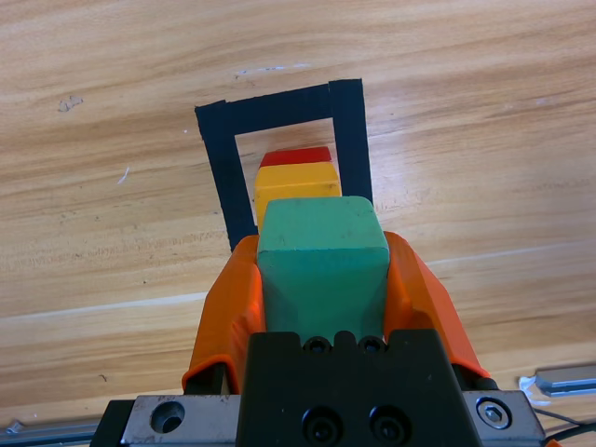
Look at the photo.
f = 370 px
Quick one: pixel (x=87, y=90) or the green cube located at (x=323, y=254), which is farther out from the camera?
pixel (x=87, y=90)
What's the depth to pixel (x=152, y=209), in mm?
251
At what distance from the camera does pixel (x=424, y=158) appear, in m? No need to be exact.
0.23
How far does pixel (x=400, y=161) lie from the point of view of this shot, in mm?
235
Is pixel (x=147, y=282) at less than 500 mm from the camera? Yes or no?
Yes
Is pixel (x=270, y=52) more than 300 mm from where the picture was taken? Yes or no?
No
